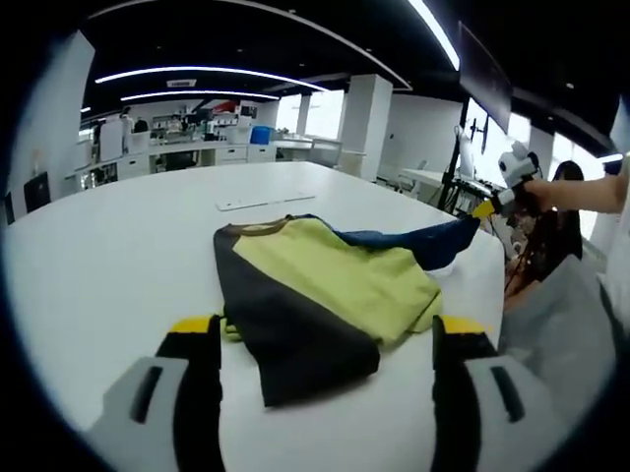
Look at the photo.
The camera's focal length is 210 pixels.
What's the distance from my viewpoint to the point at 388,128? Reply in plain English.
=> Somewhere near 5080 mm.
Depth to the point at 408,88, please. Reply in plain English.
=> Looks like 4136 mm.
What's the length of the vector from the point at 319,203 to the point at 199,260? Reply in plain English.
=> Straight line: 385 mm.
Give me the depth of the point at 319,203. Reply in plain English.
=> It's about 594 mm away.
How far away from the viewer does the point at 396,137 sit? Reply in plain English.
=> Estimated at 5001 mm.
